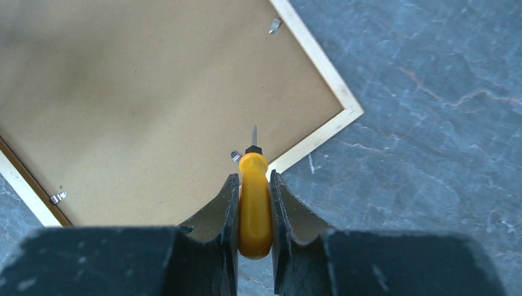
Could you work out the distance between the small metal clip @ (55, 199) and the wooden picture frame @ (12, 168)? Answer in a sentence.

Measured point to point, the small metal clip @ (55, 199) and the wooden picture frame @ (12, 168) are 5.0 cm apart.

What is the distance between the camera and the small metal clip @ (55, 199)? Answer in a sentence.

Along the camera's viewing axis, the small metal clip @ (55, 199) is 27.7 cm out.

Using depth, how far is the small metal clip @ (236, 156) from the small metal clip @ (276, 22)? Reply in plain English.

Straight-line distance, the small metal clip @ (236, 156) to the small metal clip @ (276, 22): 14.7 cm.

